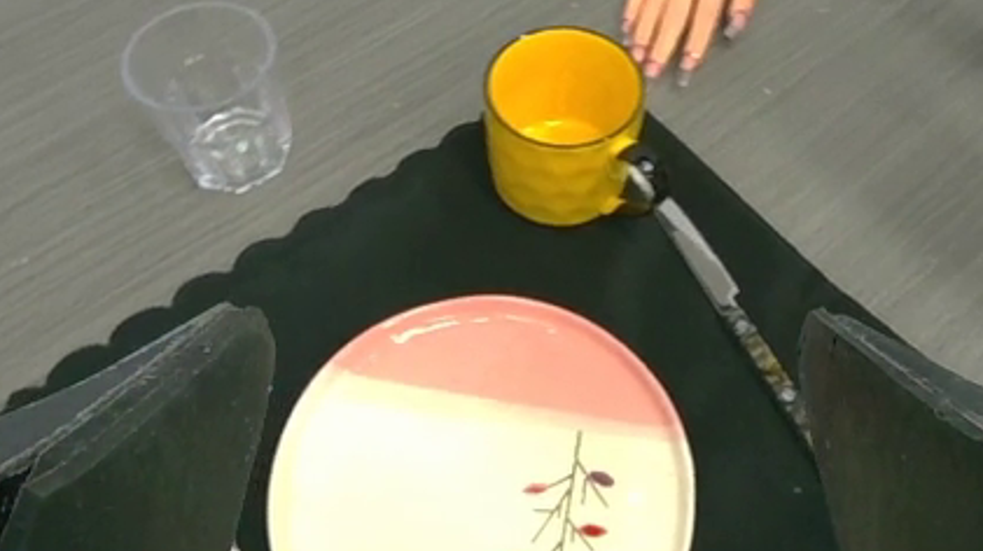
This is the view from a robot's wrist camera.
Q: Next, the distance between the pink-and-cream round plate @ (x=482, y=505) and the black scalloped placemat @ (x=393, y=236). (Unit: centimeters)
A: 16.9 cm.
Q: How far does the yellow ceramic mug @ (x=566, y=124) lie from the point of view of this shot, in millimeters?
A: 578 mm.
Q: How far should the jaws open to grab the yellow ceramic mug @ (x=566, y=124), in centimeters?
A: 8.4 cm.
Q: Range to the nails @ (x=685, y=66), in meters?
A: 0.616 m.
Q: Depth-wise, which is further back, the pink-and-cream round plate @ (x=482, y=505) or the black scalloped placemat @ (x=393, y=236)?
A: The black scalloped placemat.
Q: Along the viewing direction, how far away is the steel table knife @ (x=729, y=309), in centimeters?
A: 51.6 cm.
